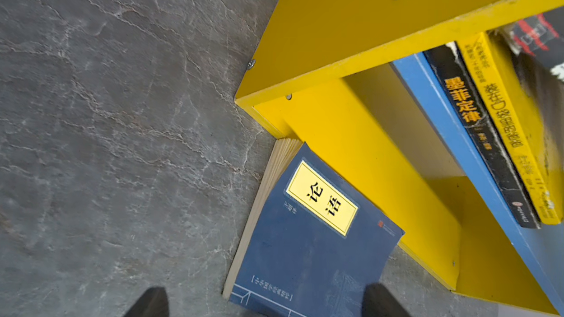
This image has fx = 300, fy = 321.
Would the navy book at column 319, row 241 lead if the yellow book at column 520, row 93 and the navy book at column 319, row 241 got reeled in toward the camera together?
No.
In a left-right flipped copy of this image, is the yellow book at column 520, row 93 to the right or left of the gripper?
Left.
Measuring the black book at column 445, row 57's sideways offset from the gripper along the camera's left-to-right axis, is it negative or positive?
Positive.
Shifting the black book at column 445, row 57 which way, left or right in the camera view, would widen the horizontal gap between it and the navy book at column 319, row 241?
Right.
With the camera turned upside down around its lens axis, which side of the navy book at column 319, row 241 would the yellow book at column 520, row 93 be on, right or left?
Left.
Pushing a blind up over this picture from the bottom, which disappears first: the navy book at column 319, row 241 or the black book at column 445, row 57?
The navy book.
